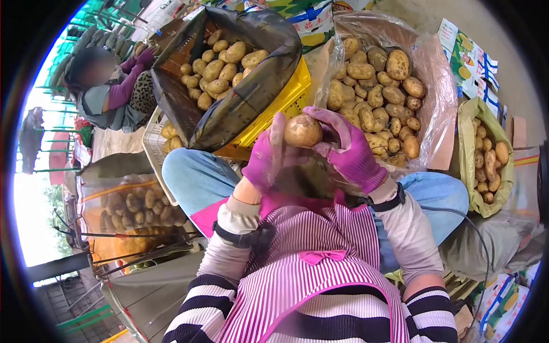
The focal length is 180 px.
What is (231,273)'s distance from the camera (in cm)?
30.6

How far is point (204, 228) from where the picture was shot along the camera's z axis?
389mm

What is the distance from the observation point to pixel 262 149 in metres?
0.277

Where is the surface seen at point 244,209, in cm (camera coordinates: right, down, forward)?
(-6.7, 4.3, 29.9)

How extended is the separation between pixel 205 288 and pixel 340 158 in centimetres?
30.6

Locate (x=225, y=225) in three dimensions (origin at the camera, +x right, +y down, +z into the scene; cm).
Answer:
(-10.2, 7.2, 29.7)

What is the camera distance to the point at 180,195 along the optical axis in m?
0.368

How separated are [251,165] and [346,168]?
150 millimetres

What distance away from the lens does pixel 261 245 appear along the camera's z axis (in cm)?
33.9

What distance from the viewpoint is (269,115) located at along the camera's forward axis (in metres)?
0.552

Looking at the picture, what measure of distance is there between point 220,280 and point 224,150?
1.407ft

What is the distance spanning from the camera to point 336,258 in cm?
27.3

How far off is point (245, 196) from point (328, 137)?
183 millimetres

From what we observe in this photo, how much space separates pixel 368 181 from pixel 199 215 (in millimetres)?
355

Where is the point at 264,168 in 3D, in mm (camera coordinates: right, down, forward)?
(-29, -26, 278)

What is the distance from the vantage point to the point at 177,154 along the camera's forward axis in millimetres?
359

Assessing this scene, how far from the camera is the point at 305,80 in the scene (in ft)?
1.600
